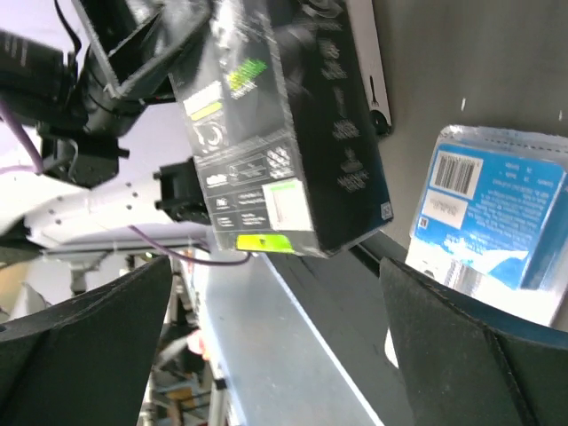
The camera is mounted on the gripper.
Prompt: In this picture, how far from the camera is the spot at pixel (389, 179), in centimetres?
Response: about 30.0 cm

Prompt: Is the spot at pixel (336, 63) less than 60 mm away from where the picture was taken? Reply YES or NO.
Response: NO

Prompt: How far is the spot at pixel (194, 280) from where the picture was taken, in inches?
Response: about 40.8 in

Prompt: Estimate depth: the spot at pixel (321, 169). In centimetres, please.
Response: about 14.6 cm

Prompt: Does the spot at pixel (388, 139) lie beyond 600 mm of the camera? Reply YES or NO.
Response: NO

